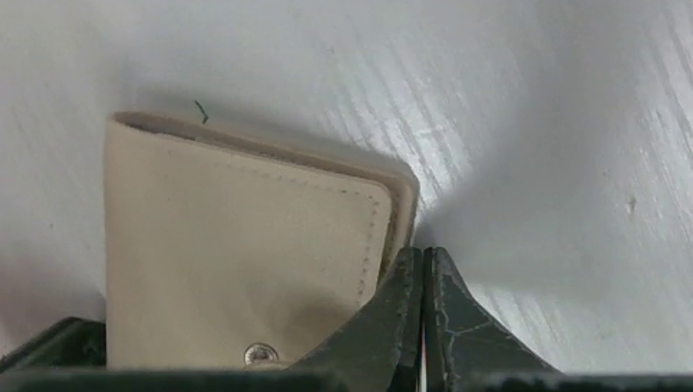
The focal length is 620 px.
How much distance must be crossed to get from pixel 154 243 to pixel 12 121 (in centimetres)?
6.0

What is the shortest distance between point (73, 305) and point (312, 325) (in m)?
0.088

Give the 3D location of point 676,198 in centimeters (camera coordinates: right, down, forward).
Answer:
(7.1, 0.1, 12.6)

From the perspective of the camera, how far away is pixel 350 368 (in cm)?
7.8

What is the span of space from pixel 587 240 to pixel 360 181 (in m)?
0.053

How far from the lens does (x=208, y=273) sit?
0.525ft

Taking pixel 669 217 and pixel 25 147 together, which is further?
pixel 25 147

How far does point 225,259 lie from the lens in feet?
0.515

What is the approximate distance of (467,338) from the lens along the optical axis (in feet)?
0.289

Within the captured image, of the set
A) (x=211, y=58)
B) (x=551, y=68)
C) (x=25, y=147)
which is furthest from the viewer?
(x=25, y=147)

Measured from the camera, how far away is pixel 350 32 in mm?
141

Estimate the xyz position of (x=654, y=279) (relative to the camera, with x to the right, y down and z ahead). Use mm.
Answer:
(70, 19, 133)

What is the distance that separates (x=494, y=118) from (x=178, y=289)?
0.090m

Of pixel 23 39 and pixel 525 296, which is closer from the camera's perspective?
pixel 525 296

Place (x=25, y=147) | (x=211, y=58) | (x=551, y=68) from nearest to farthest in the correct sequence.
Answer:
1. (x=551, y=68)
2. (x=211, y=58)
3. (x=25, y=147)

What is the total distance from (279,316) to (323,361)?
0.076m

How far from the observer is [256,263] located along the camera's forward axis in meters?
0.154

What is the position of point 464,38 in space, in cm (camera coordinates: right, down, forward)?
(2.6, -3.4, 13.2)

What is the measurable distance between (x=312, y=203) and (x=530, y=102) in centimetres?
5.4

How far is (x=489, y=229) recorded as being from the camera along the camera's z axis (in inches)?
5.66

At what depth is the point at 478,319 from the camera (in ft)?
0.312

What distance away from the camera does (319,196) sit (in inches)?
5.66

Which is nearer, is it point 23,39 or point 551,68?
point 551,68
